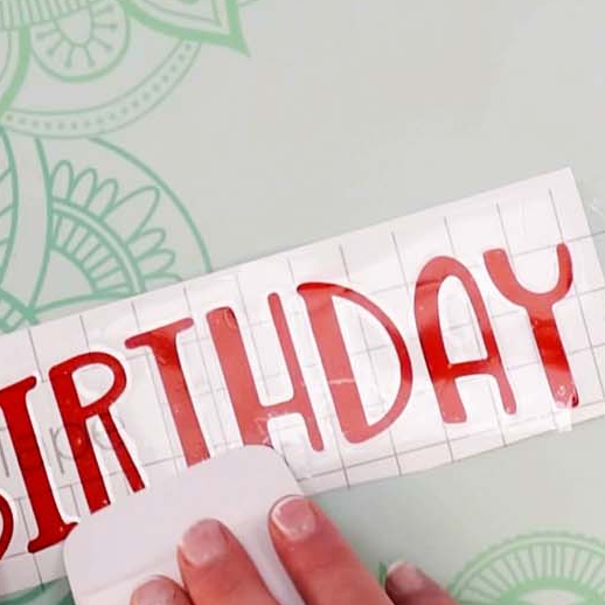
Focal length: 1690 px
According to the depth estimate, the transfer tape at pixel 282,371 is 15.2 inches from the camera.
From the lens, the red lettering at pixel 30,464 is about 15.3 inches away.
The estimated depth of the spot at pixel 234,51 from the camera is 15.4 inches.
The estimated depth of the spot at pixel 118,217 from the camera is 15.4 inches.
